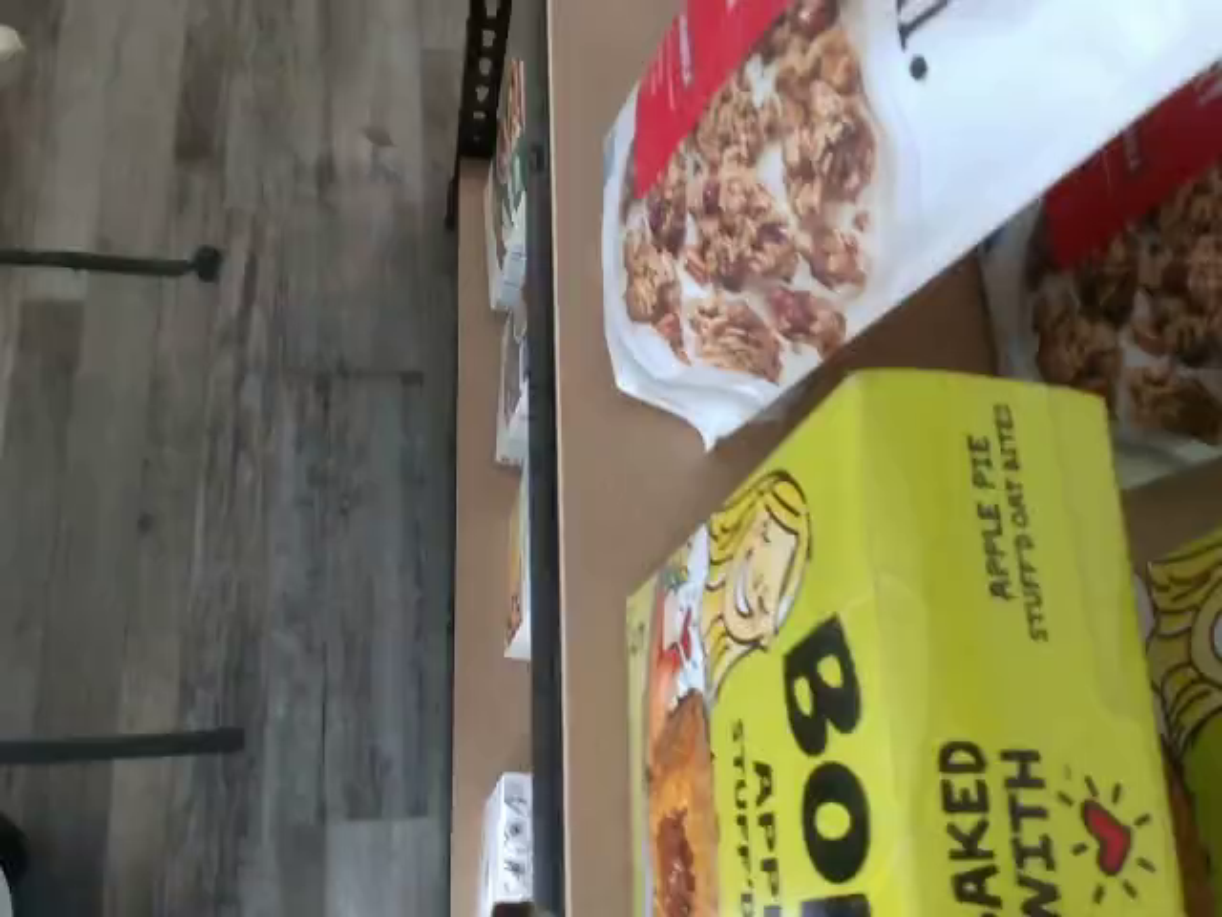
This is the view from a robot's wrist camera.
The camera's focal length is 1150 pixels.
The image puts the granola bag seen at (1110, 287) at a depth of 12.9 in.
